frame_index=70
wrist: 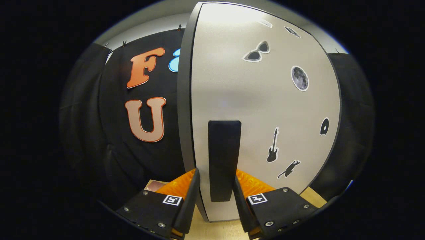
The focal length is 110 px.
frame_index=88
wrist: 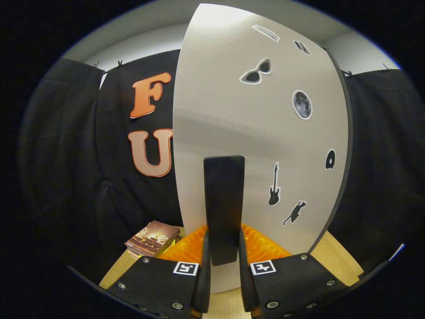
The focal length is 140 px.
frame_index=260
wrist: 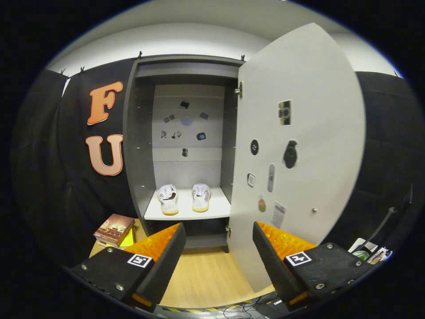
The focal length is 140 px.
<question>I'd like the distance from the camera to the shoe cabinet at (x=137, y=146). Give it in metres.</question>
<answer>About 0.462 meters.</answer>
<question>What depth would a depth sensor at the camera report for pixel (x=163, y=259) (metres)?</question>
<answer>About 0.074 meters.</answer>
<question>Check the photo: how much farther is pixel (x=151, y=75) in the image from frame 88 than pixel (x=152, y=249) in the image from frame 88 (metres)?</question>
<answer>About 0.246 meters.</answer>
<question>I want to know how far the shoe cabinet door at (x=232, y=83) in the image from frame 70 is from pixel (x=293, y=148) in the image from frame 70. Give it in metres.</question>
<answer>About 0.152 meters.</answer>
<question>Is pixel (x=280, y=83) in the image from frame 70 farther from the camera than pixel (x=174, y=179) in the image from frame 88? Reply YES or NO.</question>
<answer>NO.</answer>
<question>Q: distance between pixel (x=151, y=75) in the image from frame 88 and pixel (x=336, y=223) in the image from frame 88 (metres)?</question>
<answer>About 1.817 meters.</answer>
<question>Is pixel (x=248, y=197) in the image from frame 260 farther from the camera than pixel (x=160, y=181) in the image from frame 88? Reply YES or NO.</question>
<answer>NO.</answer>
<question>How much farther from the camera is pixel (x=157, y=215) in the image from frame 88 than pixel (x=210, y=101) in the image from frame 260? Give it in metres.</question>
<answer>0.186 meters.</answer>
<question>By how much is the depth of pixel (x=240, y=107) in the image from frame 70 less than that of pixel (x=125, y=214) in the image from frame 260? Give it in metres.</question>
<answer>0.749 meters.</answer>
